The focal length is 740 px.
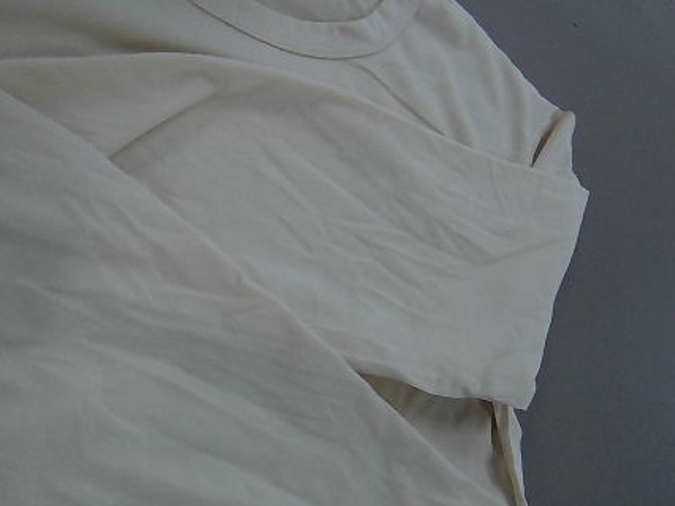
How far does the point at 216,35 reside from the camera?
1.086 ft

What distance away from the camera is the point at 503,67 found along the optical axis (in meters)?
0.45

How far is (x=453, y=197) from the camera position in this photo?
39.2cm

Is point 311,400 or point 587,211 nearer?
point 311,400

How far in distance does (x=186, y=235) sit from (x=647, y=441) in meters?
0.32

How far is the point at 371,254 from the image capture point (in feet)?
1.15

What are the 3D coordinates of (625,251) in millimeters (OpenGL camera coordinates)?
(185, 1, -481)

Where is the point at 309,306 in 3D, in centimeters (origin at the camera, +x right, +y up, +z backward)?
(-1.2, -2.4, -32.1)

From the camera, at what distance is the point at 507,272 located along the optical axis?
392 mm

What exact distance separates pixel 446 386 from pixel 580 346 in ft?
0.44

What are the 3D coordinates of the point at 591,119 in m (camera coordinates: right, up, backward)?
(0.167, 0.087, -0.491)

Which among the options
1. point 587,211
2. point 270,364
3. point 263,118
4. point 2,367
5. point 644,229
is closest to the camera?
point 2,367

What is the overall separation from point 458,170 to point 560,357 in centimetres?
12.2

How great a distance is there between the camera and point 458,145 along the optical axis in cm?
40.5

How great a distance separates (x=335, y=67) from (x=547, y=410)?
0.21 metres

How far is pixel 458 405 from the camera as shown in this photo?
14.29 inches

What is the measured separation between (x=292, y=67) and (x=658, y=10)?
14.24 inches

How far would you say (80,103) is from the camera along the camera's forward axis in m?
0.28

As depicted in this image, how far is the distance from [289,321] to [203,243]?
4.8 cm

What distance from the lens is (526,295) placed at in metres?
0.39

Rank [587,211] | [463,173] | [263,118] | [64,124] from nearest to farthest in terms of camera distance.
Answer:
[64,124] → [263,118] → [463,173] → [587,211]
